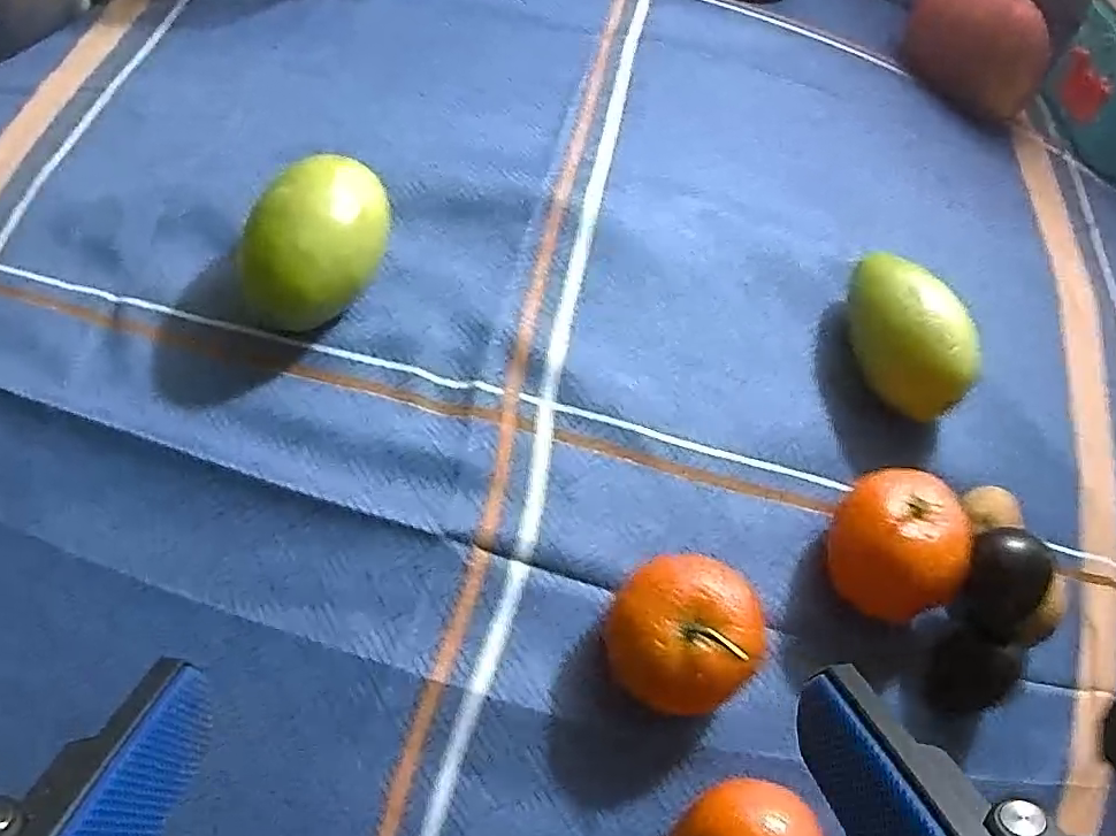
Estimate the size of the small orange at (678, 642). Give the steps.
True size ≈ 3.5 cm
Edges: (637, 697), (733, 569)
Size in pixels = √((733 − 637)² + (697 − 569)²) = 160 px
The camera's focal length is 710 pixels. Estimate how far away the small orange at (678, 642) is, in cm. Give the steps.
Distance = focal length × true size ÷ size in pixels = 710 × 3.5 ÷ 160 = 15.5 cm
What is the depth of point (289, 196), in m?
0.169
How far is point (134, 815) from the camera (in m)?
0.078
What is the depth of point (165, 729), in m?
0.091
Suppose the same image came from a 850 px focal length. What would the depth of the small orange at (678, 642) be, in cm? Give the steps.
Distance = focal length × true size ÷ size in pixels = 850 × 3.5 ÷ 160 = 18.6 cm
